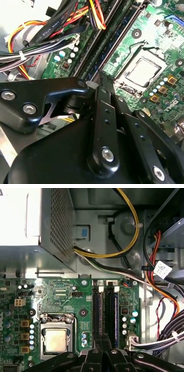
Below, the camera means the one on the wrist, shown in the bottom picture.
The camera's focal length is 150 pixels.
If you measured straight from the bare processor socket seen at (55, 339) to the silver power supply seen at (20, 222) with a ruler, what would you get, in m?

0.172

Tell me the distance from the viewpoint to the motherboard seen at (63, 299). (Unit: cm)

21.9

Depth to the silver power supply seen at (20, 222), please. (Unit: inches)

3.2

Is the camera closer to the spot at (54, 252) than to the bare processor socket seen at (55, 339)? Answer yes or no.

yes

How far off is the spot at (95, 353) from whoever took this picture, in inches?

4.1

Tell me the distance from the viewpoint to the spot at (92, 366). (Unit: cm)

8.5

